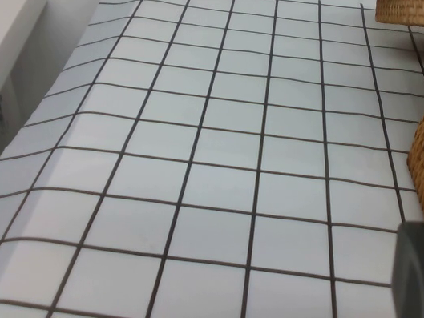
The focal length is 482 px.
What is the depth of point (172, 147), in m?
0.42
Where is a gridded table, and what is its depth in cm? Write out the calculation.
Pixel: (231, 142)
Edges: (10, 145), (409, 174)
Apparent size = √((409 − 10)² + (174 − 145)²) = 400 px
Real size ≈ 34.3 cm
Distance = focal length × real size / apparent size = 482 × 34.3 / 400 = 41.3 cm
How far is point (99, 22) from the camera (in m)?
0.58
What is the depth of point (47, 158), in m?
0.40
